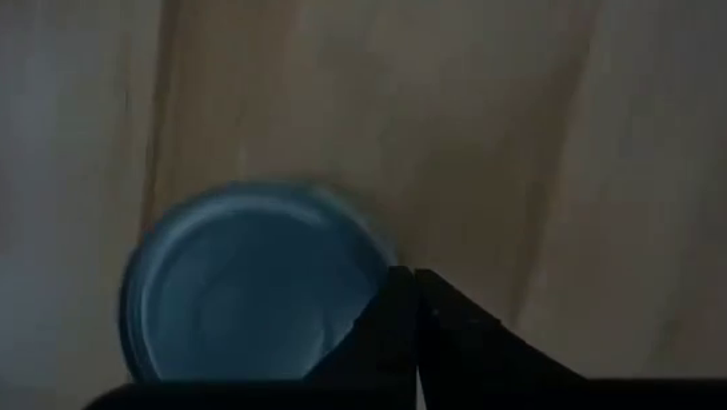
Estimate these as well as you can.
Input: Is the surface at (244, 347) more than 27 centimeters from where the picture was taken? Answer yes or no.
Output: no
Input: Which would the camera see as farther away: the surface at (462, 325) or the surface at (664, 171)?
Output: surface at (664, 171)
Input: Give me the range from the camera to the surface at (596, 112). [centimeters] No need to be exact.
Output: 13
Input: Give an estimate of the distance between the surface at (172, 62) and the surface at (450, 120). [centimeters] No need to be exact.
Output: 9
